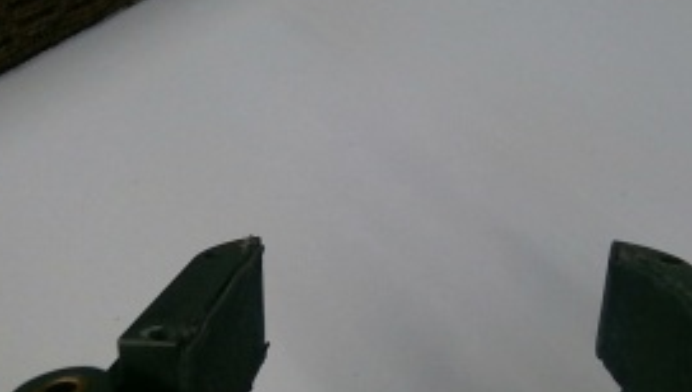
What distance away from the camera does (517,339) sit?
185 mm

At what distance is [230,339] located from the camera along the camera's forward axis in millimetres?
81

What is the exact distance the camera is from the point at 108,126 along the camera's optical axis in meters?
0.29

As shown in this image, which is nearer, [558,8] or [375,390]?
[375,390]

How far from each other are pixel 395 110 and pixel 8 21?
22.7 centimetres

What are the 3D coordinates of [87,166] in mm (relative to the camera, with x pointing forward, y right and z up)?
(279, -126, 14)

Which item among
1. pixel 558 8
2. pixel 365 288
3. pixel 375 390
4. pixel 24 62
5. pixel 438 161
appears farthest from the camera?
pixel 24 62

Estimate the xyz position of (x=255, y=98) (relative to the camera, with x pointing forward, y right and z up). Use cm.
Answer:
(28.9, -4.5, 4.9)

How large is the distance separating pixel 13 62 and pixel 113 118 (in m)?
0.09

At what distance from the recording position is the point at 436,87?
270 millimetres

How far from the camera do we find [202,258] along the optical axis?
0.09 metres

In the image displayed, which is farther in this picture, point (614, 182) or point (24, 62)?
point (24, 62)

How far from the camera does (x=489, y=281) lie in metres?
0.20

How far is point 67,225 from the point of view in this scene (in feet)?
0.85

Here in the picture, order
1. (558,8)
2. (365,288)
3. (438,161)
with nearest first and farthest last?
(365,288) < (438,161) < (558,8)

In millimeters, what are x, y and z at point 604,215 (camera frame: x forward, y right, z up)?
(210, 101, -7)

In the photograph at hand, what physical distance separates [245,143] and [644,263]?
0.21 m

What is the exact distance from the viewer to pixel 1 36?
0.33 meters

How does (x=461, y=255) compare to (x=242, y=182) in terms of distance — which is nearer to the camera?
(x=461, y=255)

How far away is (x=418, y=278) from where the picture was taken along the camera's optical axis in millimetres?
208

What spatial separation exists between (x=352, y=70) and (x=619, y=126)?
13.1 cm

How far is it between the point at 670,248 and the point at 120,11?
0.34m

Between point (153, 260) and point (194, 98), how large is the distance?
0.10 metres
